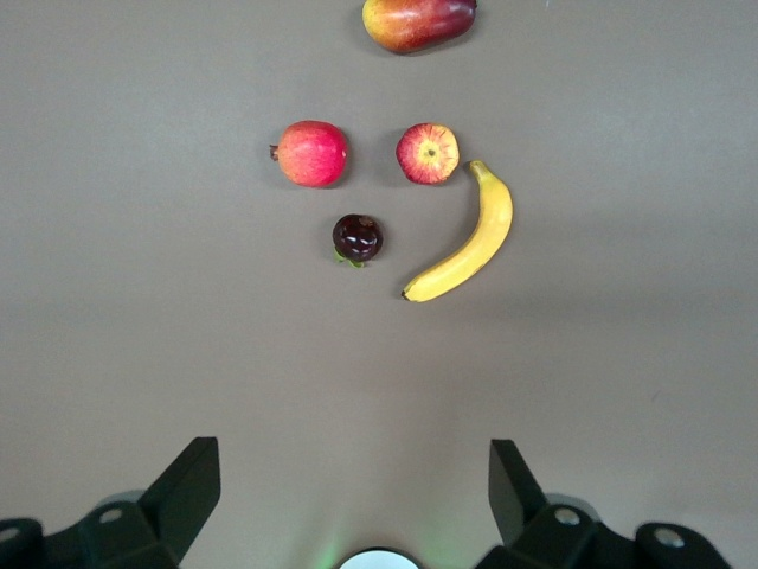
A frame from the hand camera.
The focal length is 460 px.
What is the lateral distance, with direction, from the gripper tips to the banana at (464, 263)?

Right: 4.3 in.

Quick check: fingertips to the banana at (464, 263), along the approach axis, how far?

Approx. 15.9 in.

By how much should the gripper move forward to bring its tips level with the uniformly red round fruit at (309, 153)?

Approx. 14.1 in.

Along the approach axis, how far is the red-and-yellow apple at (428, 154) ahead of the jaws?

Approx. 14.1 in.

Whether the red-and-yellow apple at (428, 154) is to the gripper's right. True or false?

True.

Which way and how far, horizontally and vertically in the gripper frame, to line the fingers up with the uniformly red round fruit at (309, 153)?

Left: 2.8 in and up: 7.1 in.

